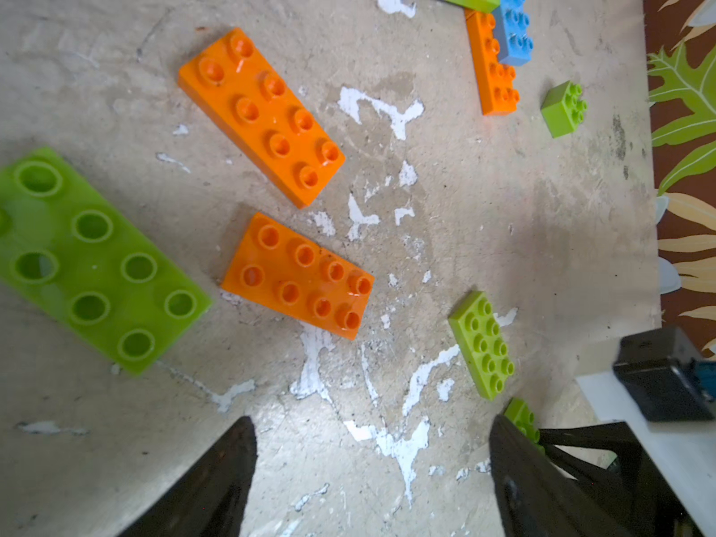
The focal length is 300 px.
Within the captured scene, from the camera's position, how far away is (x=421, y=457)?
0.590 ft

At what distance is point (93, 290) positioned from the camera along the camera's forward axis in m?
0.095

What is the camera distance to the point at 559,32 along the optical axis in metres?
0.292

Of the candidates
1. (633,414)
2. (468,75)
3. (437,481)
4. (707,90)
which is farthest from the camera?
(707,90)

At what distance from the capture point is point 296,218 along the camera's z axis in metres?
0.141

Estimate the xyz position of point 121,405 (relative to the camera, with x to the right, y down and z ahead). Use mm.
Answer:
(-80, 43, 108)

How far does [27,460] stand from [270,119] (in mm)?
131

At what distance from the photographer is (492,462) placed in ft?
0.305

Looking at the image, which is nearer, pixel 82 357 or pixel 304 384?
pixel 82 357

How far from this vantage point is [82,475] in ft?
0.336

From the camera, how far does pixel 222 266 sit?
0.125 meters

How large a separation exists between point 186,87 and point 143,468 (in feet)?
0.424

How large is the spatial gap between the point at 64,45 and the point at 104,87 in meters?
0.014

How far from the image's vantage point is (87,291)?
9.5 centimetres

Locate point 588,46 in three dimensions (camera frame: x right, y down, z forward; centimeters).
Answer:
(27.0, -24.3, 33.1)

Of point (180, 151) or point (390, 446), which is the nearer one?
point (180, 151)

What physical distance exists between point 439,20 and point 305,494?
10.64 inches

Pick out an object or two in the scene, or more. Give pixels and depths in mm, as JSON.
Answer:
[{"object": "orange brick", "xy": [298, 277], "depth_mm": 131}]
